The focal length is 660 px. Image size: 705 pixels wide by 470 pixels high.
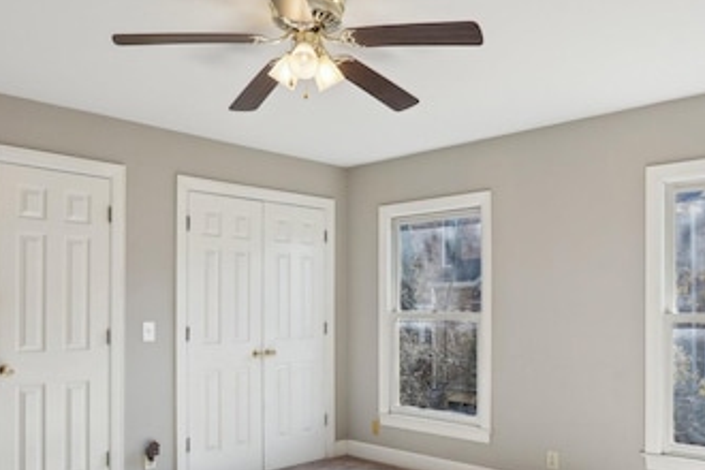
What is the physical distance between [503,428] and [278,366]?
5.91 ft

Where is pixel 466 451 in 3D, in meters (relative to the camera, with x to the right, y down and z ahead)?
(0.84, 1.59, 4.63)

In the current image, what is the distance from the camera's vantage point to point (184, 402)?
4.56 m

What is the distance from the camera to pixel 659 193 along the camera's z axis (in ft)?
12.3

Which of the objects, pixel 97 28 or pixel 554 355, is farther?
pixel 554 355

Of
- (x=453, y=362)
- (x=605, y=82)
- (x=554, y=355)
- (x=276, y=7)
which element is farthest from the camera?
(x=453, y=362)

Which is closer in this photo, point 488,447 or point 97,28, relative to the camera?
point 97,28

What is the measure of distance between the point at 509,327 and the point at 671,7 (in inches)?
93.6

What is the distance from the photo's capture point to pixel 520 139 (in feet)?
14.8

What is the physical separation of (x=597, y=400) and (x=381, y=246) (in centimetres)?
218

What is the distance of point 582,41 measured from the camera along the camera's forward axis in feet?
9.90

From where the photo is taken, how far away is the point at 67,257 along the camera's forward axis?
4147mm

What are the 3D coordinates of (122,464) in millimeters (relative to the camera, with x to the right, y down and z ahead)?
(-1452, 1473, 4219)

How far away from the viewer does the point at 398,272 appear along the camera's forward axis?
541 centimetres

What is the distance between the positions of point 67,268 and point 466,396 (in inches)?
111

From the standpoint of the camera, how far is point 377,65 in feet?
11.1

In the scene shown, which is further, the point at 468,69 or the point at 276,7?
the point at 468,69

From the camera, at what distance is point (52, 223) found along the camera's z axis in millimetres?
4106

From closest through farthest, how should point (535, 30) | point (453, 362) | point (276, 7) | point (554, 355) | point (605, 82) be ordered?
point (276, 7)
point (535, 30)
point (605, 82)
point (554, 355)
point (453, 362)

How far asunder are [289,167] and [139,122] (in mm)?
1210

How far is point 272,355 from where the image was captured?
16.8 ft

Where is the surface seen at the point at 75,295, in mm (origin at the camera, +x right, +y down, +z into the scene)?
(-1652, 387, 4152)

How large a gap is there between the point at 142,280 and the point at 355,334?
6.11 ft
